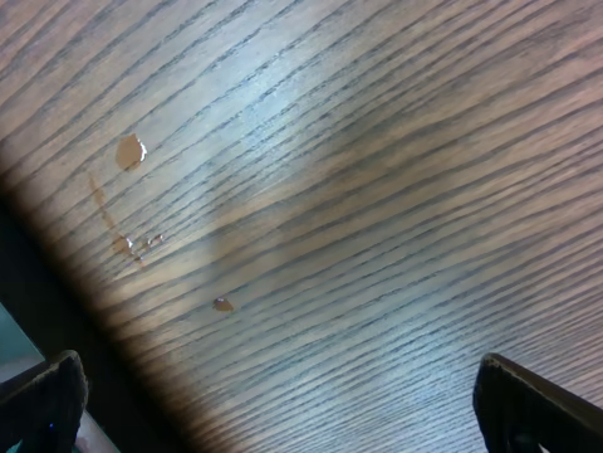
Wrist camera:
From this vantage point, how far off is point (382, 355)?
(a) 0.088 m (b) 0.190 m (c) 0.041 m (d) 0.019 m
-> b
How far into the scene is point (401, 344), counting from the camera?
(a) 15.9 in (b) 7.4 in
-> b
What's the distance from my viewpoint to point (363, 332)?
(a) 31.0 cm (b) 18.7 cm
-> b
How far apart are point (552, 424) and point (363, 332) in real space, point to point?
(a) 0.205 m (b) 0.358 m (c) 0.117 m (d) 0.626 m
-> c
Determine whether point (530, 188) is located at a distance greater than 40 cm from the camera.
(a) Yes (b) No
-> b
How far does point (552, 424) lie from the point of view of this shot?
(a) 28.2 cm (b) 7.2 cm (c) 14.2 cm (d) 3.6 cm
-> b
